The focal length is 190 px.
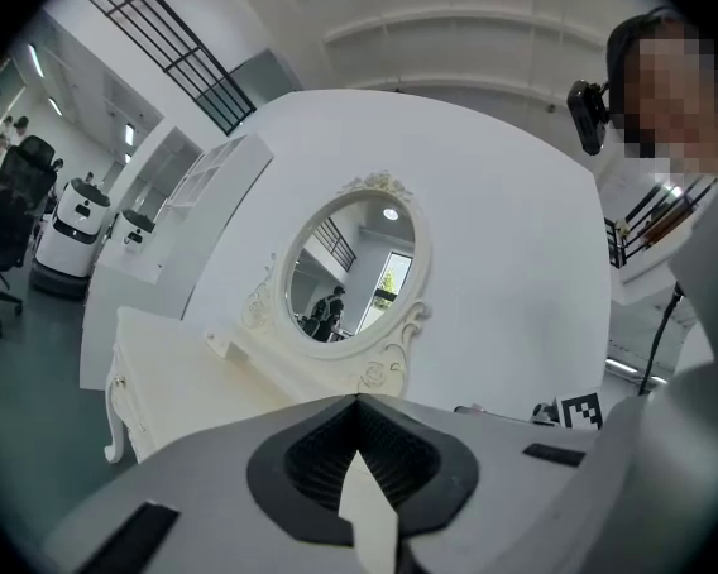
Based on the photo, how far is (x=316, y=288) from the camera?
69.0cm

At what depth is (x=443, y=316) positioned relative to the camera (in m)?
0.520

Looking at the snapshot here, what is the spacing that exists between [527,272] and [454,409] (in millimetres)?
460

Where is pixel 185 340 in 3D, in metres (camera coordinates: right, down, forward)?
(-0.579, 0.173, 0.490)

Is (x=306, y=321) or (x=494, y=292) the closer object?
(x=494, y=292)

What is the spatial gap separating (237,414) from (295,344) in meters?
0.275

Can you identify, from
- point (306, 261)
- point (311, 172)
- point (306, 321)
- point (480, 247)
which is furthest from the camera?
point (311, 172)

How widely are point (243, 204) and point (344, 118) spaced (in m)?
0.938

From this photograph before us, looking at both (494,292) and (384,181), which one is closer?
(494,292)

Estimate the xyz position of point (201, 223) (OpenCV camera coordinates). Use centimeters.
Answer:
(-95.9, -40.1, 94.8)

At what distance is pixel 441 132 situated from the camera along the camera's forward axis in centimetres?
78.5

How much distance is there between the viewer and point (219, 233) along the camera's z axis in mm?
1073

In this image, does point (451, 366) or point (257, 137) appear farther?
point (257, 137)

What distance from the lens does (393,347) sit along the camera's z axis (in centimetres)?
49.2

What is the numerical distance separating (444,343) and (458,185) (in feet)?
1.960

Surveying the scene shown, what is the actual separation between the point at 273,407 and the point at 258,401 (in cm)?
4.4

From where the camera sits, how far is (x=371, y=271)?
639 millimetres

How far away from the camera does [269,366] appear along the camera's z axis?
475 millimetres

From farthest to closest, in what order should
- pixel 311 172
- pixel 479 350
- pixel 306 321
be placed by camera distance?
pixel 311 172 > pixel 306 321 > pixel 479 350

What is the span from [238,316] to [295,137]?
141.7 centimetres

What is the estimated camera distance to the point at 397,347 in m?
0.489

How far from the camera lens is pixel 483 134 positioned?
70.4 cm

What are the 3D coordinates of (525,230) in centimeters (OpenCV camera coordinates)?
(56.0, -19.6, 51.4)
